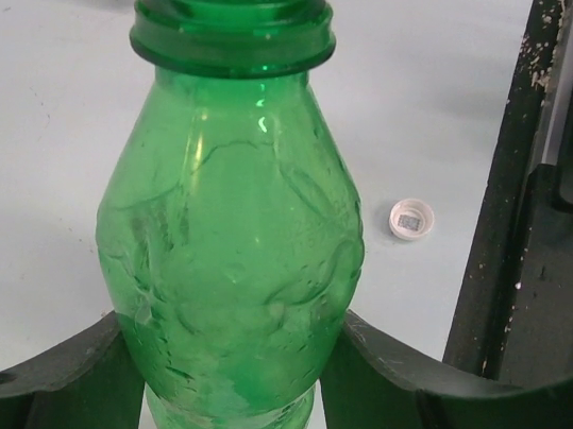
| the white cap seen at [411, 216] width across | 3.2 centimetres. |
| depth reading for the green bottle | 7.8 centimetres. |
